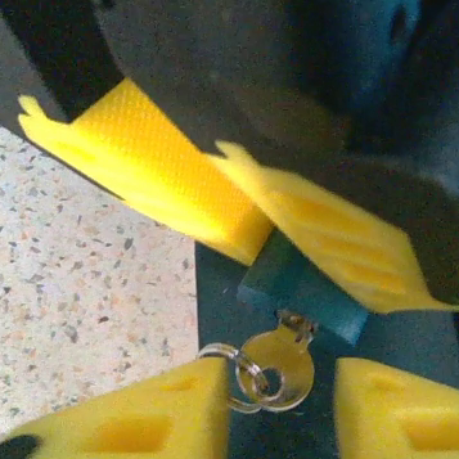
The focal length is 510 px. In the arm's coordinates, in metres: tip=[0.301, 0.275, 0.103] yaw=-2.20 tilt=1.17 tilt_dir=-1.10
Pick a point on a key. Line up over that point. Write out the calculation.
Key: at (280, 368)
Where the gripper would land: (281, 382)
Error right in the picture ≈ -0.005 m
Error up in the picture ≈ 0.001 m
Picture right, in the arm's axes = (cos(yaw), sin(yaw)) = (cos(-2.20), sin(-2.20)) = (-0.589, -0.808)
Picture up, in the arm's axes = (-sin(yaw), cos(yaw)) = (0.808, -0.589)
Move = error right × picture right + error up × picture up = -0.005 × (-0.589, -0.808) + 0.001 × (0.808, -0.589) = (0.004, 0.003) m
Target = tip + move = (0.301, 0.275) + (0.004, 0.003) = (0.305, 0.278) m
Length of the move = √(0.004² + 0.003²) = 0.005 m
Lined up to begin with (within 0.02 m)? 0.005 < 0.02, so yes
